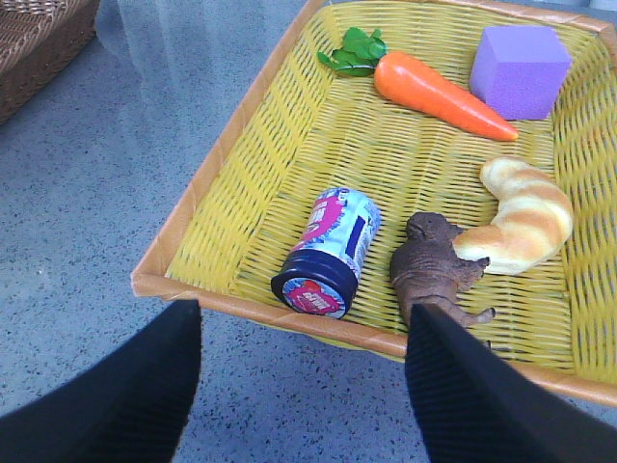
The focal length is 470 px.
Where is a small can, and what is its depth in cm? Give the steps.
Position in the image: (328, 253)
Endpoints: (302, 236), (361, 269)
Apparent size = sqrt((361 - 302)^2 + (269 - 236)^2) = 68 px
True size: about 4.2 cm
Depth = focal length * true size / apparent size = 470 * 4.2 / 68 = 29.0 cm
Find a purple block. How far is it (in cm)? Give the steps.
Position in the image: (520, 58)
Endpoints: (475, 60), (562, 81)
Apparent size = sqrt((562 - 475)^2 + (81 - 60)^2) = 89 px
True size: about 7.7 cm
Depth = focal length * true size / apparent size = 470 * 7.7 / 89 = 40.7 cm
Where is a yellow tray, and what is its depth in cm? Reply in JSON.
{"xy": [194, 217], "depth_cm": 28.2}
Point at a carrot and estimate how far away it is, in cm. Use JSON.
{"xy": [439, 92], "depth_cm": 42.4}
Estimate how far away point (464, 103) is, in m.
0.419
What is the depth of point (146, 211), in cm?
37.7
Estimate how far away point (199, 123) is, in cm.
44.6
